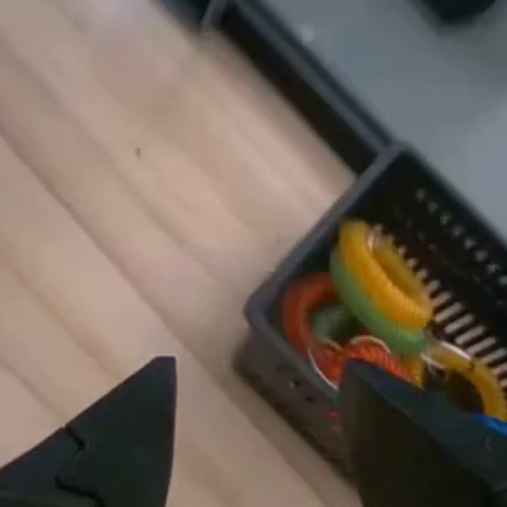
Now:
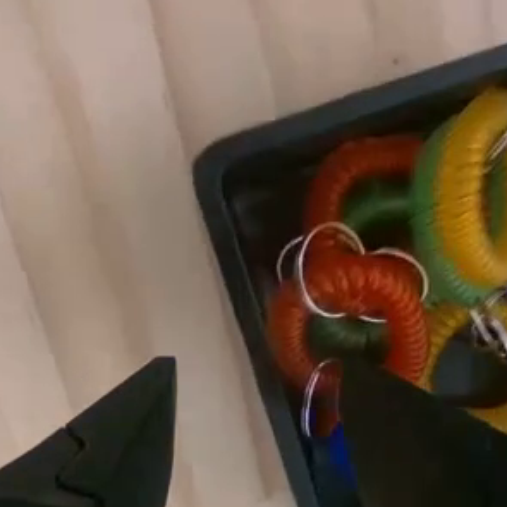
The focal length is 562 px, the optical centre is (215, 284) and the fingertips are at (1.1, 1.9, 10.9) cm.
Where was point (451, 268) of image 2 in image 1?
[396, 326]
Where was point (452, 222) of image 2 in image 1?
[380, 293]
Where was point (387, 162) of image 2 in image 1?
[317, 289]
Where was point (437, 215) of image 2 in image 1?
[370, 292]
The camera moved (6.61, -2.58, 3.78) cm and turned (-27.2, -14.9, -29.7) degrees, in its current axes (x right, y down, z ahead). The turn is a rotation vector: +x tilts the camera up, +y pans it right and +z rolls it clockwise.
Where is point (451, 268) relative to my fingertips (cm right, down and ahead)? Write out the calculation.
Match in image 1: (396, 326)
Lens distortion: small
Without the rotation = (396, 326) rotated by (27.2, 14.9, 29.7) degrees = (603, 193)
Disparity in x = 603 − 451 = 152 px
Pixels from centre = 603 − 215 = 388 px
Depth = (focal length × move right − pixels from centre × move ahead) ÷ disparity = (562 × 6.61 − 388 × 3.78) ÷ 152 = (3714.82 − 1466.64) ÷ 152 = 2248.18 ÷ 152 = 14.8 cm
Right of the camera = (x − centre x) × depth ÷ focal length = (451 − 215) × 14.8 ÷ 562 = 6.2 cm
Down from the camera = (y − centre y) × depth ÷ focal length = (268 − 284) × 14.8 ÷ 562 = -0.4 cm
Offset = (right, down, depth) − fingertips = (6.2, -0.4, 14.8) − (1.1, 1.9, 10.9) = (5.1, -2.3, 3.9) cm
Would the fingertips close on that exact spot? no
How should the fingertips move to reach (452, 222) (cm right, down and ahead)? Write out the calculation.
Match in image 1: (380, 293)
Lens distortion: small
Without the rotation = (380, 293) rotated by (27.2, 14.9, 29.7) degrees = (615, 150)
Disparity in x = 615 − 452 = 163 px
Pixels from centre = 615 − 215 = 400 px
Depth = (focal length × move right − pixels from centre × move ahead) ÷ disparity = (562 × 6.61 − 400 × 3.78) ÷ 163 = (3714.82 − 1512) ÷ 163 = 2202.82 ÷ 163 = 13.5 cm
Right of the camera = (x − centre x) × depth ÷ focal length = (452 − 215) × 13.5 ÷ 562 = 5.7 cm
Down from the camera = (y − centre y) × depth ÷ focal length = (222 − 284) × 13.5 ÷ 562 = -1.5 cm
Offset = (right, down, depth) − fingertips = (5.7, -1.5, 13.5) − (1.1, 1.9, 10.9) = (4.6, -3.4, 2.6) cm
Would the fingertips close on that exact spot? no
